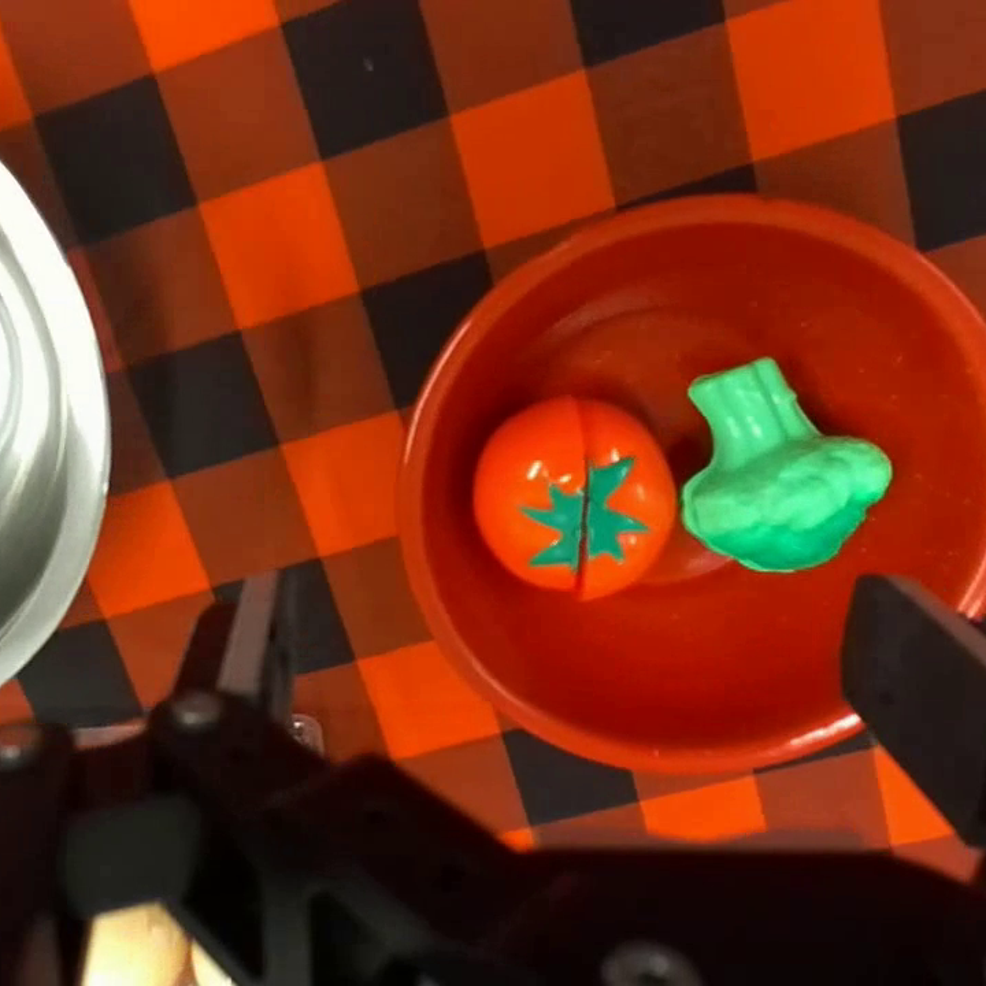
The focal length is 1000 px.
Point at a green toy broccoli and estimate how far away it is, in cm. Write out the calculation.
Position in the image: (777, 471)
Edges: (708, 427), (846, 542)
Apparent size = sqrt((846 - 708)^2 + (542 - 427)^2) = 180 px
True size: about 4.9 cm
Distance = focal length * true size / apparent size = 1000 * 4.9 / 180 = 27.2 cm
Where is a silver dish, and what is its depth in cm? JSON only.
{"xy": [81, 536], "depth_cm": 26.6}
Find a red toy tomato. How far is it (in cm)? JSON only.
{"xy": [573, 496], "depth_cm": 28.3}
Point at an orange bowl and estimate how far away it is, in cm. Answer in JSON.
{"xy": [701, 671], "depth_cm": 32.4}
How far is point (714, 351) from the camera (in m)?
0.313
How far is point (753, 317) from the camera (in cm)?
30.4
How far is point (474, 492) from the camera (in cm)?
29.9
